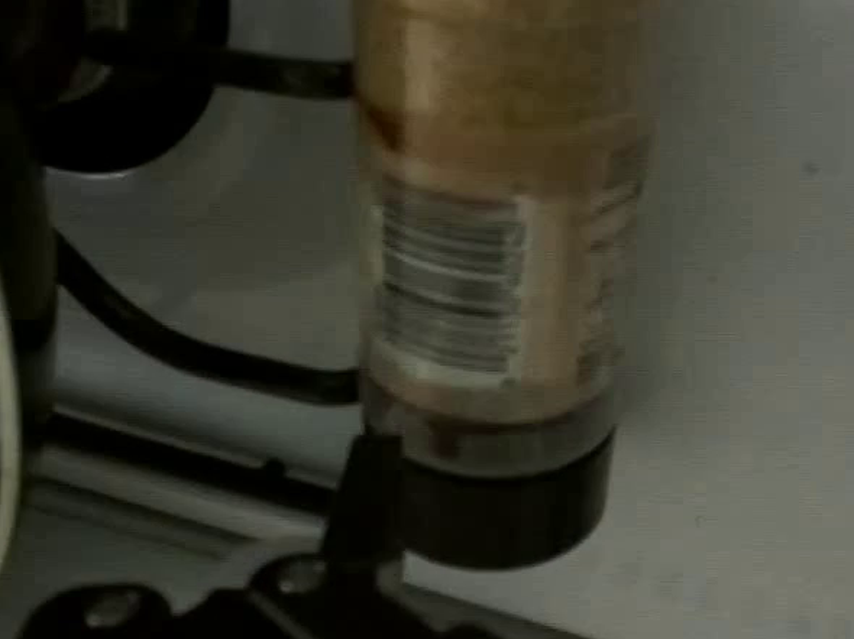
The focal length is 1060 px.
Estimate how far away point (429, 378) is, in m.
0.172
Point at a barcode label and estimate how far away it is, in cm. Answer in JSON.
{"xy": [452, 240], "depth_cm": 15.7}
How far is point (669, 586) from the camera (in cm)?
23.5
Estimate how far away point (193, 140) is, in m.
0.227
